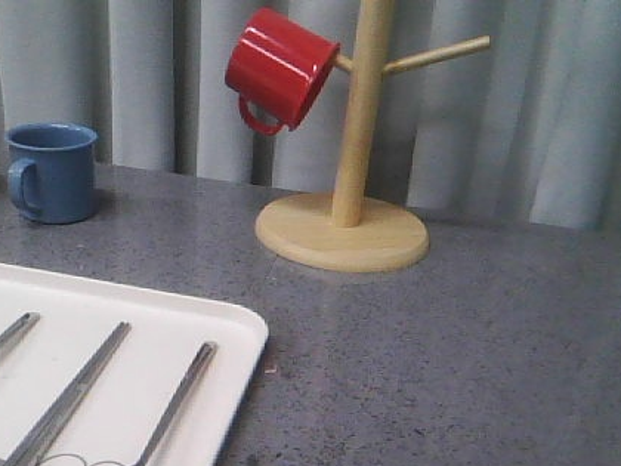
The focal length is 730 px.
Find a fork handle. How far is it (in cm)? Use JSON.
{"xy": [28, 318], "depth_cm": 47.5}
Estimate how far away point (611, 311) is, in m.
0.539
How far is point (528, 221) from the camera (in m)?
0.685
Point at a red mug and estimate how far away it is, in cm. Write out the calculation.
Location: (281, 62)
Opposite edges: (233, 53), (315, 96)
Size in pixels = sqrt((315 - 233)^2 + (96 - 53)^2) = 93 px
True size ≈ 7.1 cm
Depth = focal length * true size / size in pixels = 730 * 7.1 / 93 = 55.7 cm
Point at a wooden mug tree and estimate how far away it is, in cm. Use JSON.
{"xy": [345, 230], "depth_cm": 61.2}
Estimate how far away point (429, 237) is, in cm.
63.9
